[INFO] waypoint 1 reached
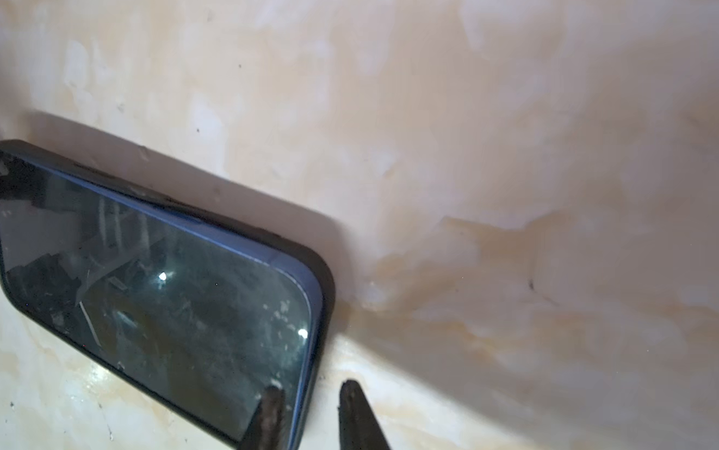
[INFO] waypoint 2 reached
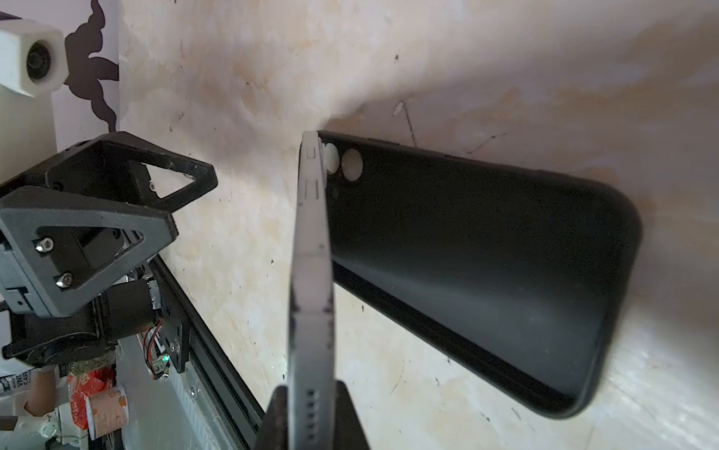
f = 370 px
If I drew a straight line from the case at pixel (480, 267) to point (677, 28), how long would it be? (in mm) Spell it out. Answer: Eighty-five millimetres.
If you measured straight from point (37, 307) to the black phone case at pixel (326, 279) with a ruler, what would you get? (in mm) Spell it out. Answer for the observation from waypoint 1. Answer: One hundred thirty-two millimetres.
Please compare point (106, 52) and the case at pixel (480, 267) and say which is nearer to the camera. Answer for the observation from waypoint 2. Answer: The case at pixel (480, 267).
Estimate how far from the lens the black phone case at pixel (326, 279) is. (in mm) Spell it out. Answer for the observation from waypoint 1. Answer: One hundred ten millimetres.
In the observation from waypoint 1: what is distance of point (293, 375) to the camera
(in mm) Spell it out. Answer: One hundred thirteen millimetres.
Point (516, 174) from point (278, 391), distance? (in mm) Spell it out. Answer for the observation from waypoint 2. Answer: One hundred one millimetres.
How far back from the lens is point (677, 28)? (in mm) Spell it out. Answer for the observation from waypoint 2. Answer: One hundred five millimetres.
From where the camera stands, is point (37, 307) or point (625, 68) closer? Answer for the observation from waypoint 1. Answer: Point (625, 68).
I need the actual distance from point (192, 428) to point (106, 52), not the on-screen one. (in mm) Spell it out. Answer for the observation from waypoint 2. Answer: Five hundred seventy-three millimetres.
